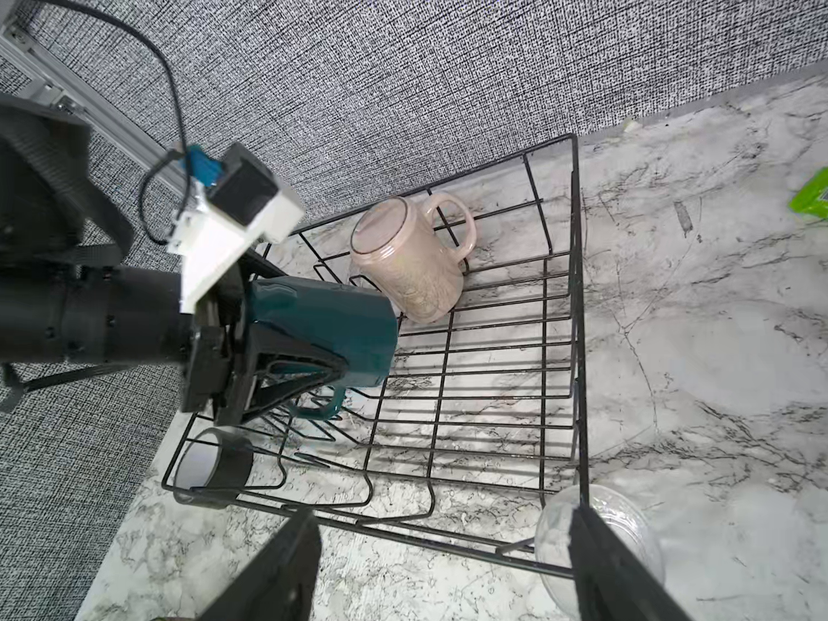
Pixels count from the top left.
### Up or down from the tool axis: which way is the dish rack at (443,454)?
down

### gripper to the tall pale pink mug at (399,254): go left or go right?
left

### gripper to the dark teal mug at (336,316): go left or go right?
left

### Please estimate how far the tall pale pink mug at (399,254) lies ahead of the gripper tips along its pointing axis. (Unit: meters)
approx. 0.297 m

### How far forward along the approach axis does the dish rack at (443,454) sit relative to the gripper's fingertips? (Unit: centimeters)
approx. 23.0 cm

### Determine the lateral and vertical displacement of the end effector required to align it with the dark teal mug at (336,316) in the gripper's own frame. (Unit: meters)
left by 0.079 m / down by 0.029 m

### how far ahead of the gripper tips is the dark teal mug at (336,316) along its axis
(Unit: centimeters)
approx. 17.9 cm

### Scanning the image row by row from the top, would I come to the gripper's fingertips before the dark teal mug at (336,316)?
no

